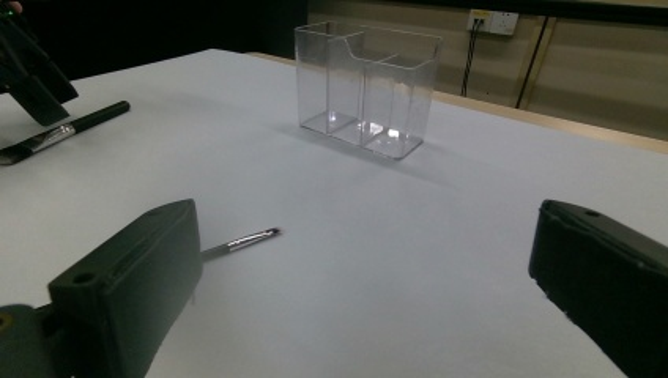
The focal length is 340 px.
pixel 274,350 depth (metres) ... 0.166
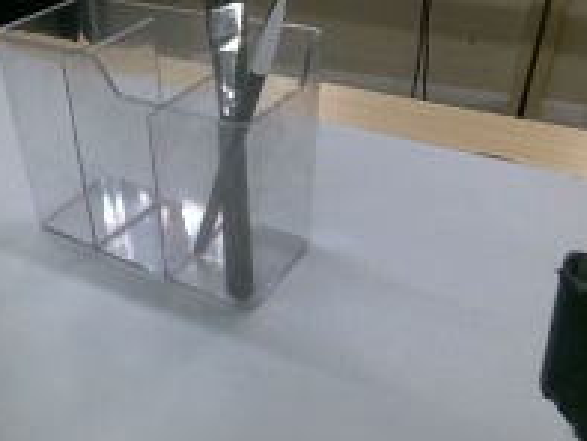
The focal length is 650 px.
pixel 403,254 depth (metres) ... 0.301
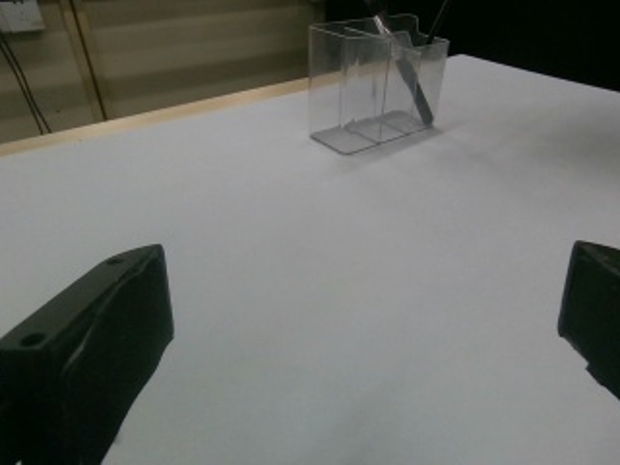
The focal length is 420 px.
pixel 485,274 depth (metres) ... 0.252
